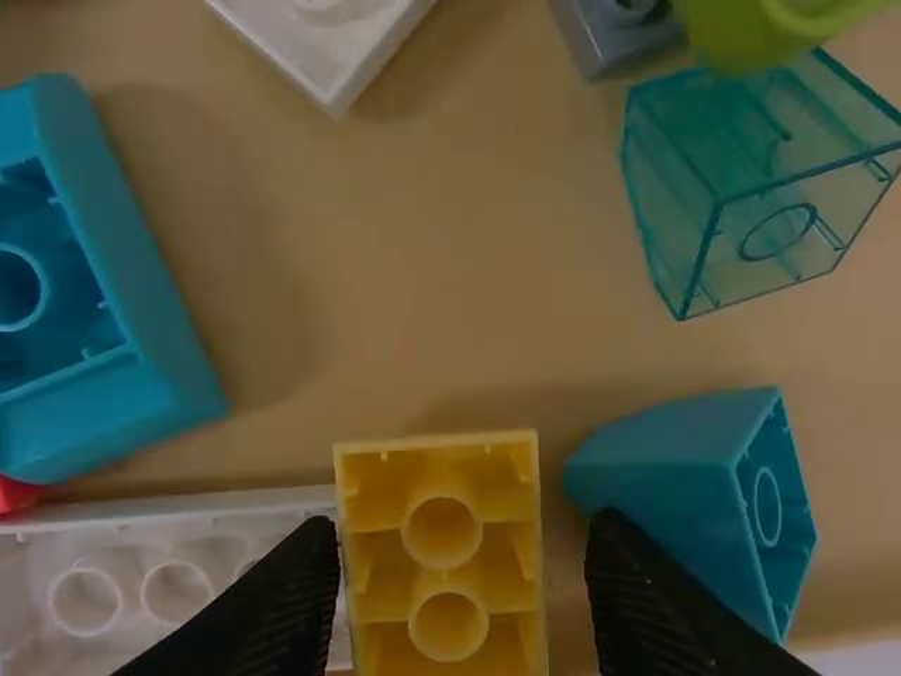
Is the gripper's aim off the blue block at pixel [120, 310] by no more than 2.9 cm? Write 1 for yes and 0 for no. 0
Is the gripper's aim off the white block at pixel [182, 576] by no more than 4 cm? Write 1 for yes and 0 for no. 0
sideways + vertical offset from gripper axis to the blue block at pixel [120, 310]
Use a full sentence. The alignment correction needed for the blue block at pixel [120, 310] in the end effector's frame is 5.2 cm to the left and 4.1 cm up.
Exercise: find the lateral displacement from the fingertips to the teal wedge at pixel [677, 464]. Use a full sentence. The side offset from the fingertips to the teal wedge at pixel [677, 464] works out to 3.1 cm to the right.
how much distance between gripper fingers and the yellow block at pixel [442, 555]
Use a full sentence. The separation between the fingertips and the yellow block at pixel [442, 555] measures 1.6 cm.
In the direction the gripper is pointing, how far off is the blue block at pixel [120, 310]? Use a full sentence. The fingertips would come level with the blue block at pixel [120, 310] after a forward move of 0.6 cm.
